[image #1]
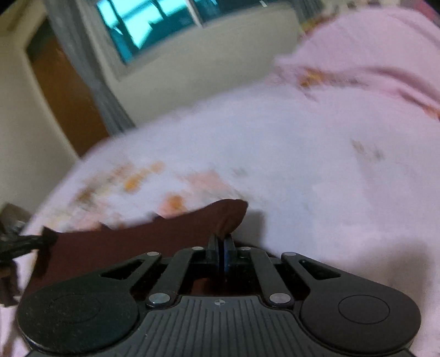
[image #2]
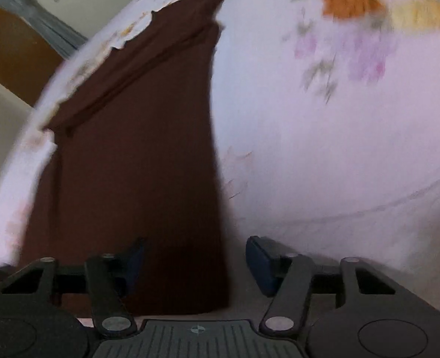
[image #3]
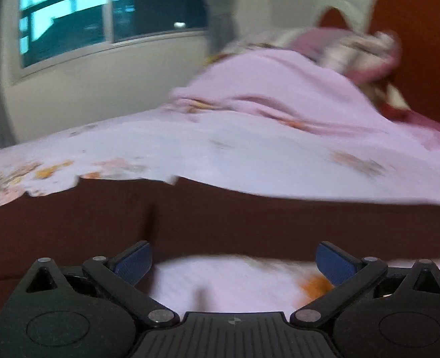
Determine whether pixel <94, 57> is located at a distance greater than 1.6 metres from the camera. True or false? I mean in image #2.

false

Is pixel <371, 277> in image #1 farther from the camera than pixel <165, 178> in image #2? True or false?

false

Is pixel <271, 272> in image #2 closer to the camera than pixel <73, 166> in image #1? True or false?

true

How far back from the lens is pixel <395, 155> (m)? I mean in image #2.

0.12

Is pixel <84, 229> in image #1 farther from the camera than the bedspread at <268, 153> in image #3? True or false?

false

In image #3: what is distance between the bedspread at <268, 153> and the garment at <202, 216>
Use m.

0.22

